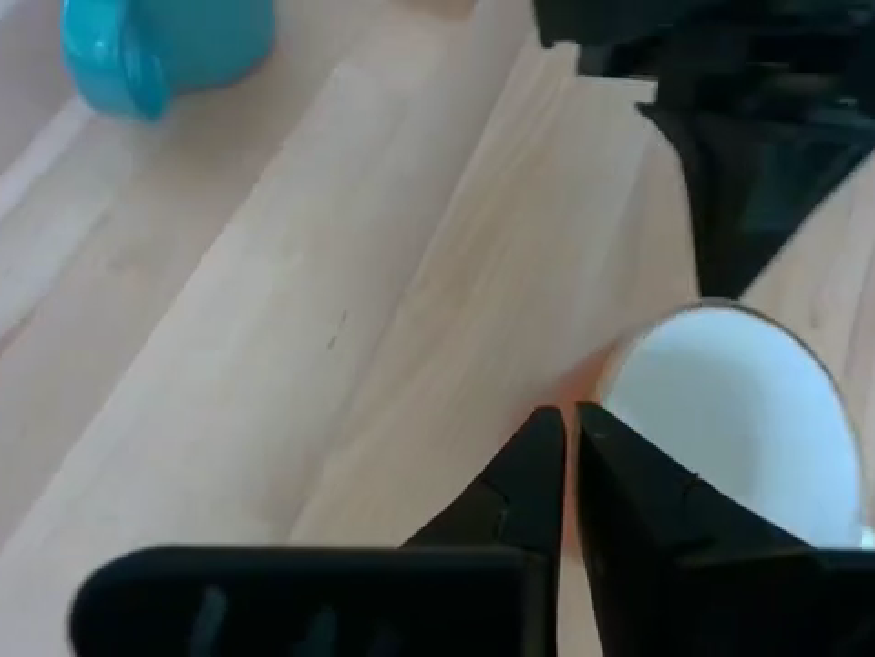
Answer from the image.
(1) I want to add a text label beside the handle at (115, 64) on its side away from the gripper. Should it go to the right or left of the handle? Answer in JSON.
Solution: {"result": "left"}
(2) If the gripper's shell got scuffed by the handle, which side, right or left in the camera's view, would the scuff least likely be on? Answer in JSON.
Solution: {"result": "right"}
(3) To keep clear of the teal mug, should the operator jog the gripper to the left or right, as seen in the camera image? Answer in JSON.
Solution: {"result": "right"}
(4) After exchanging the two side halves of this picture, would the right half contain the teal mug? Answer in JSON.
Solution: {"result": "yes"}
